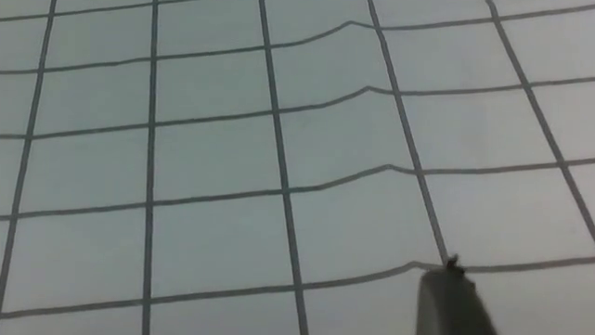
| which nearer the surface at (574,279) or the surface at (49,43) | surface at (574,279) |
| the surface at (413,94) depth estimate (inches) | 12.7 |
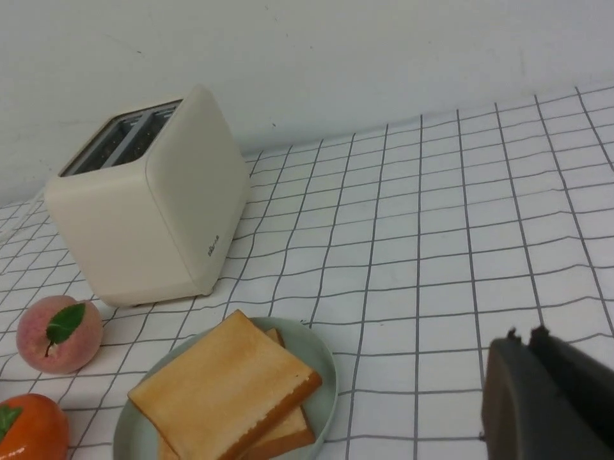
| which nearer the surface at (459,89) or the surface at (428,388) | surface at (428,388) |
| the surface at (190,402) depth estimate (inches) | 17.5 |
